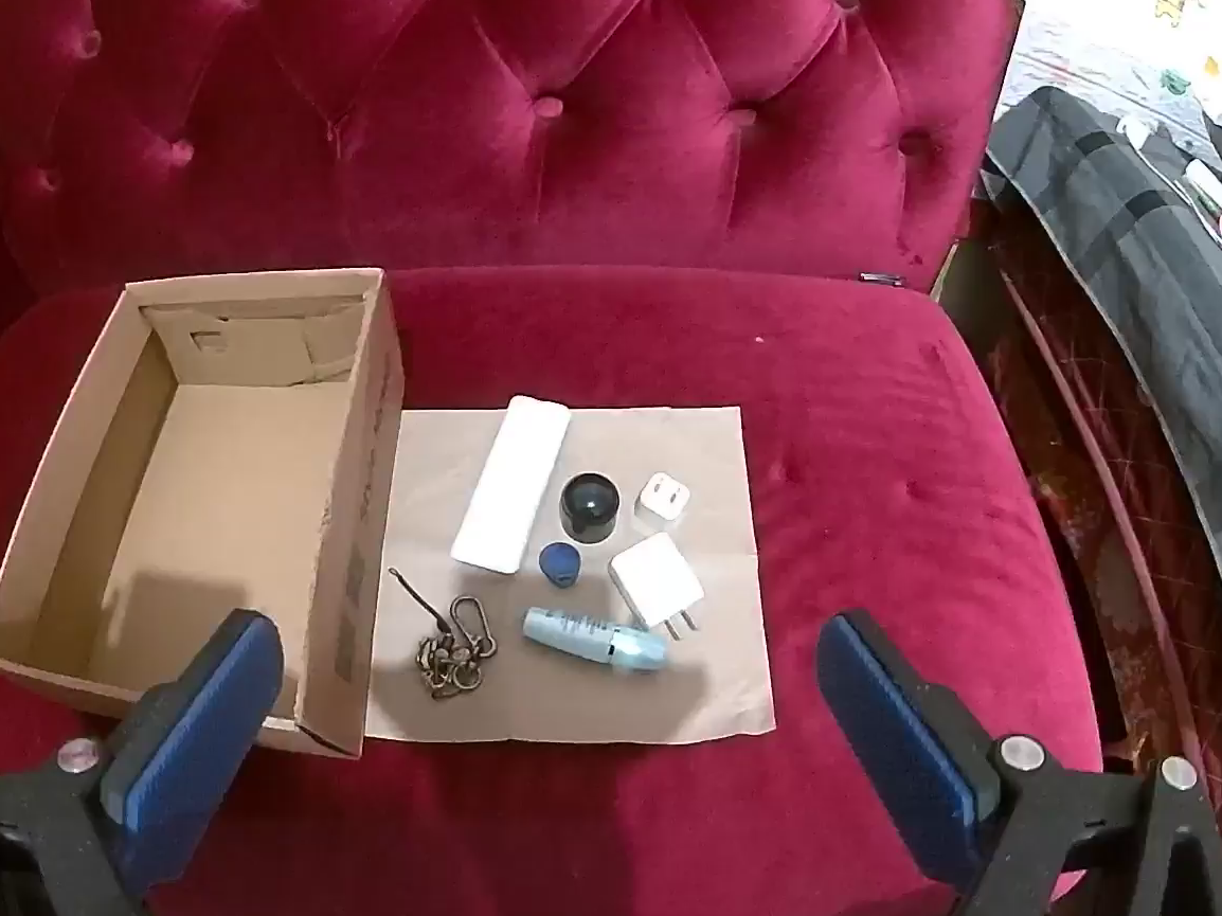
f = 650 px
Hey, how wide's the small white adapter at <657, 582>?
4.5 cm.
How much jaw opening does the white power bank at <509, 492> require?
4.5 cm.
which one is more distant the white power bank at <509, 492> or the brown paper sheet
The white power bank.
